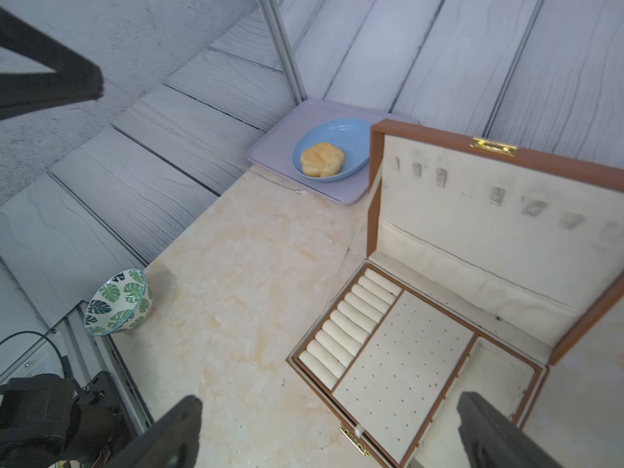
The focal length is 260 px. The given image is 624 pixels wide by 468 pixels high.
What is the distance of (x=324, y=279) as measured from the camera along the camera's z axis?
0.430 m

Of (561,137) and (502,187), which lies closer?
(502,187)

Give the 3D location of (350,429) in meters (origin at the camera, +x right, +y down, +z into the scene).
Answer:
(0.039, 0.182, 0.250)

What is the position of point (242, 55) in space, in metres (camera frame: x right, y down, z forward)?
(-0.160, -0.389, 0.652)

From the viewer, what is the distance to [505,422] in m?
0.070

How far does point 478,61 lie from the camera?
453 mm

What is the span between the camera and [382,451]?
0.231 m

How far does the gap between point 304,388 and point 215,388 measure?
140 millimetres

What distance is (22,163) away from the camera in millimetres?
486

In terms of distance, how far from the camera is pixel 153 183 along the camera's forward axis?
612mm

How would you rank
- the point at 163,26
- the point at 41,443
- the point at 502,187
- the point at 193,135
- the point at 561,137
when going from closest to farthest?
the point at 502,187 → the point at 41,443 → the point at 561,137 → the point at 163,26 → the point at 193,135

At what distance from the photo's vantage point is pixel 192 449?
84 millimetres

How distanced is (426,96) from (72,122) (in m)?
0.673

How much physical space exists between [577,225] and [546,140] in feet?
1.178

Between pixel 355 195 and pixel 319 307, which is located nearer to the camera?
pixel 319 307

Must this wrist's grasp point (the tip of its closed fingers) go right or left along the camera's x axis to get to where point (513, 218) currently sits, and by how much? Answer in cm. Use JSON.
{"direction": "right", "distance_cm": 16.6}

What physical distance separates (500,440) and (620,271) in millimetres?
203

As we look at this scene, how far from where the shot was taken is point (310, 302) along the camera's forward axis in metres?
0.414

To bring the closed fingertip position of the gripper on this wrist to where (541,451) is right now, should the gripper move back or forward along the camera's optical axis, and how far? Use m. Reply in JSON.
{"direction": "back", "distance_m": 0.032}

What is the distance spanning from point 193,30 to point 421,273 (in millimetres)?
636

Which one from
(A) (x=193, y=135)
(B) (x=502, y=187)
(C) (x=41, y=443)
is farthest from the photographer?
(A) (x=193, y=135)

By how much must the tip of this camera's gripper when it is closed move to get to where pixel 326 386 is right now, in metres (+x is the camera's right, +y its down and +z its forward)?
(0.010, 0.101, 0.187)

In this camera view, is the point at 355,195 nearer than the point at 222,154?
Yes

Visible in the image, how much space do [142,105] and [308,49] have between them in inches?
15.95

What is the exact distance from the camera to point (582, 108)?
0.383 m

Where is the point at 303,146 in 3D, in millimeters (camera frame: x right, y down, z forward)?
(-17, -191, 637)

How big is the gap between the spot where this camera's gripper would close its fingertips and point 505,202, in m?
0.214
